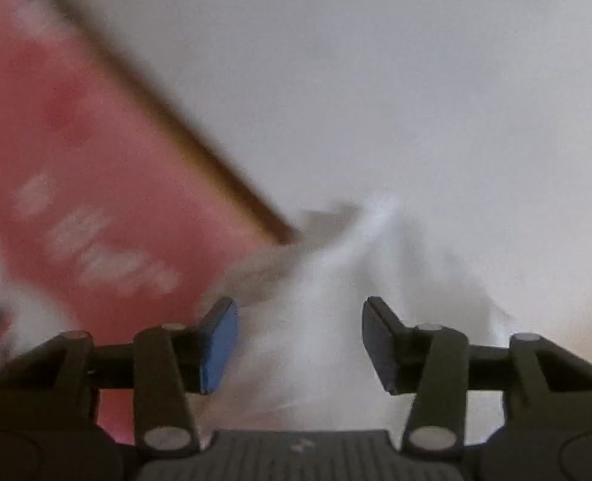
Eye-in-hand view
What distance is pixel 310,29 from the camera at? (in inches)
43 in.
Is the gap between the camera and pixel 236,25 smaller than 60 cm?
No.
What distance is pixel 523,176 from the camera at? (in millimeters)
1050 mm.
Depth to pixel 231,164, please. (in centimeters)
135 cm.
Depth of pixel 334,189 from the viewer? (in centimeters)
127 cm.
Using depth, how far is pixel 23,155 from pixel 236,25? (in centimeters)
93 cm.
